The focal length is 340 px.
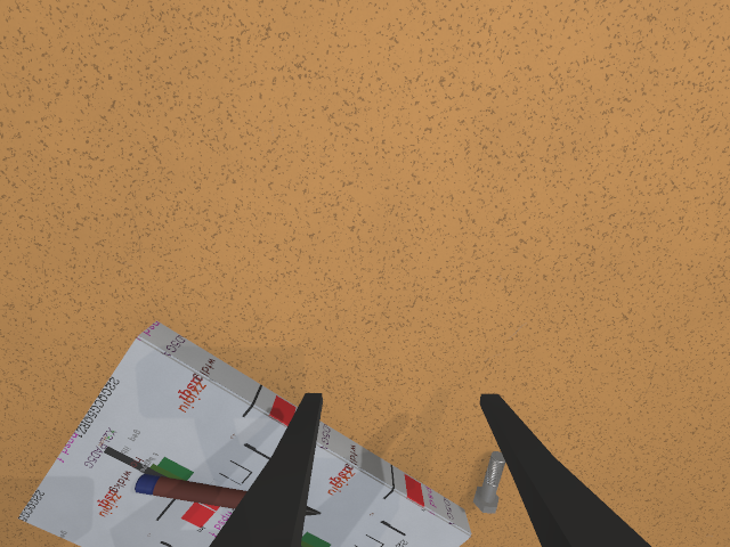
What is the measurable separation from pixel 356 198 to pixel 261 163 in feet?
0.14

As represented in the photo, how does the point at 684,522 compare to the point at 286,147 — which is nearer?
the point at 286,147

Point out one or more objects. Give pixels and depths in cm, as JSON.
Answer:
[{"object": "bolt", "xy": [489, 484], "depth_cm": 19.1}, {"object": "book", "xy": [219, 445], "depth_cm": 17.2}, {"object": "pen", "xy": [194, 491], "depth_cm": 17.3}]

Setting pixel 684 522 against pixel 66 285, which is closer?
pixel 66 285

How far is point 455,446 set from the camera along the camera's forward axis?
0.635 ft

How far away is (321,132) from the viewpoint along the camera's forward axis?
14.1 centimetres

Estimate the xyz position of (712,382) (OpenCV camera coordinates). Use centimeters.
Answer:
(18.3, 5.8, 18.2)

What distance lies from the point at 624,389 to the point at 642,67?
153mm

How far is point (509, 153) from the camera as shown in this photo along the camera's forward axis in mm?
144

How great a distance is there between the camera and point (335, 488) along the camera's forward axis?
18.2 cm

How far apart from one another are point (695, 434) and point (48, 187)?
347mm

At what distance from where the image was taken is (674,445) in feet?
0.64

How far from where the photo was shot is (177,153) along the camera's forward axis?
0.468ft

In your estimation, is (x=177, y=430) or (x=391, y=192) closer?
(x=391, y=192)

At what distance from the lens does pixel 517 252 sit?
15.8cm

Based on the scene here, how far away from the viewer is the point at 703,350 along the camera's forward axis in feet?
0.57

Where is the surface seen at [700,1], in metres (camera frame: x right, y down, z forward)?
(0.124, -0.101, 0.127)

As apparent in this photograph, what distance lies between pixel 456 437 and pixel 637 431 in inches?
3.95
